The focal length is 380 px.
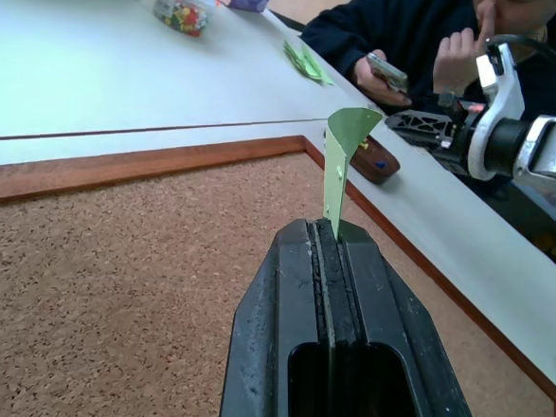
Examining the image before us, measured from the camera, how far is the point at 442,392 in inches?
2.15

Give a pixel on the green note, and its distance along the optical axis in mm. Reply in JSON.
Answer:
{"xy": [344, 158], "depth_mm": 91}

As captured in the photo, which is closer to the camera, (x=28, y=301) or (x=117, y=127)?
(x=28, y=301)

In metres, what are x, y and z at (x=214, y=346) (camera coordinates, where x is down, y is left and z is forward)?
(0.057, 0.026, 0.153)

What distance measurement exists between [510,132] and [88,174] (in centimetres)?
32.2

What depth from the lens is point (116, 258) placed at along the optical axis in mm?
157

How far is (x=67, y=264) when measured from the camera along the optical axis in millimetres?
144

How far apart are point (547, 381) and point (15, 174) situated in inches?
14.36

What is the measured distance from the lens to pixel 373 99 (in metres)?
0.701

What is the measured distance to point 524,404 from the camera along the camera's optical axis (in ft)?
0.802

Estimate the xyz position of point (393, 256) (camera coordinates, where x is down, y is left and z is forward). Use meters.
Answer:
(0.038, -0.091, 0.293)

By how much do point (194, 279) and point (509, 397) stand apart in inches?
8.71

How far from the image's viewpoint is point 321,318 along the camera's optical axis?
6.3 centimetres

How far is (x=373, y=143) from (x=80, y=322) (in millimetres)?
369

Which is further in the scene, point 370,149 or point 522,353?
point 370,149

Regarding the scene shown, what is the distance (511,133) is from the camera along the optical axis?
0.311m

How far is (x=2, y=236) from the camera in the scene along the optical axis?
13.7cm

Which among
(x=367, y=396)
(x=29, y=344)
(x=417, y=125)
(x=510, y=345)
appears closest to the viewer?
(x=367, y=396)
